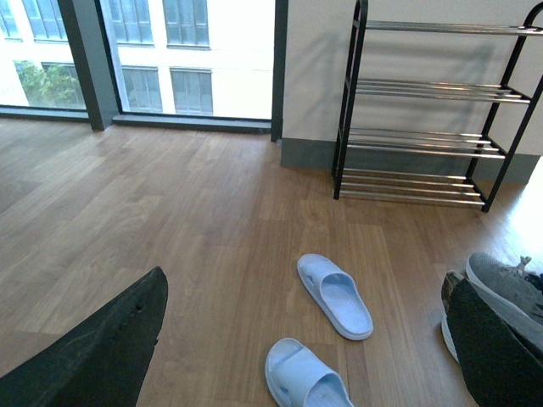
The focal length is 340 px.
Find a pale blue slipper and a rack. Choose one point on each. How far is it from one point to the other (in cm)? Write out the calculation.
Pale blue slipper: at (328, 284), depth ≈ 74.5 cm
Rack: at (455, 188), depth ≈ 116.6 cm
Offset across the image ≈ 56.3 cm
Depth offset = 116.6 - 74.5 = 42.1 cm
Total distance = √(offset across the image² + depth offset²) = √(56.3² + 42.1²) = 70.3 cm
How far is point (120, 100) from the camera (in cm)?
179.9
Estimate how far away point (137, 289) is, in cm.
8.5
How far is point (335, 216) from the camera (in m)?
1.00
